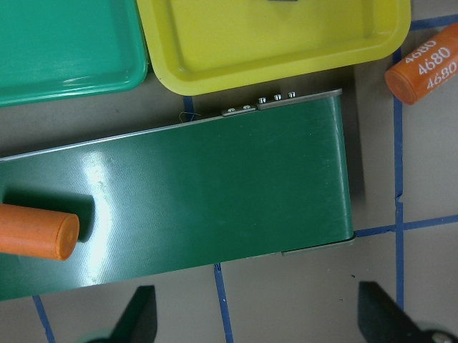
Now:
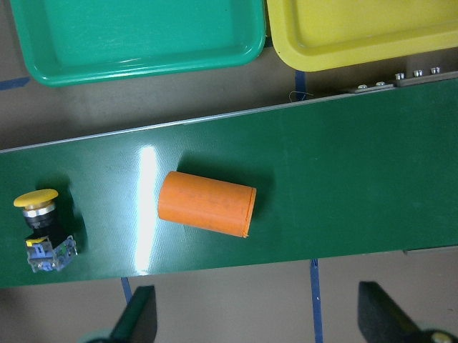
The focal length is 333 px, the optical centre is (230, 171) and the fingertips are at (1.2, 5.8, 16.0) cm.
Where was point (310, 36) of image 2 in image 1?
[192, 62]
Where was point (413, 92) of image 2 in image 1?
[271, 115]
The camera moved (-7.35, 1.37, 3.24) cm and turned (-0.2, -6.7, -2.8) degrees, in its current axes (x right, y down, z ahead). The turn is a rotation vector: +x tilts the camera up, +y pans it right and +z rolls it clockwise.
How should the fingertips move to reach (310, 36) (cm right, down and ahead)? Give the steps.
Match in image 1: (192, 62)
Lens distortion: small
Corrected for the turn = (192, 62) rotated by (0.2, 6.7, 2.8) degrees = (236, 61)
Shift in x = 236 - 310 = -74 px
Pixels from centre = 236 - 230 = 6 px
Depth = (focal length * move right - pixels from centre * move ahead) / shift = (333 * (-7.35) - 6 * 3.24) / (-74) = (-2447.55 - 19.44) / (-74) = -2466.99 / (-74) = 33.3 cm
Right of the camera = (x - centre x) * depth / focal length = (310 - 230) * 33.3 / 333 = 8.0 cm
Down from the camera = (y - centre y) * depth / focal length = (36 - 171) * 33.3 / 333 = -13.5 cm
Offset = (right, down, depth) - fingertips = (8.0, -13.5, 33.3) - (1.2, 5.8, 16.0) = (6.8, -19.3, 17.3) cm
Between the fingers? no
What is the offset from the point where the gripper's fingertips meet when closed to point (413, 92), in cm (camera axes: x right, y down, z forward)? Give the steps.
Match in image 1: (271, 115)
Lens distortion: small
Corrected for the turn = (271, 115) rotated by (0.2, 6.7, 2.8) degrees = (314, 116)
Shift in x = 314 - 413 = -99 px
Pixels from centre = 314 - 230 = 84 px
Depth = (focal length * move right - pixels from centre * move ahead) / shift = (333 * (-7.35) - 84 * 3.24) / (-99) = (-2447.55 - 272.16) / (-99) = -2719.71 / (-99) = 27.5 cm
Right of the camera = (x - centre x) * depth / focal length = (413 - 230) * 27.5 / 333 = 15.1 cm
Down from the camera = (y - centre y) * depth / focal length = (92 - 171) * 27.5 / 333 = -6.5 cm
Offset = (right, down, depth) - fingertips = (15.1, -6.5, 27.5) - (1.2, 5.8, 16.0) = (13.9, -12.3, 11.5) cm
Between the fingers? no
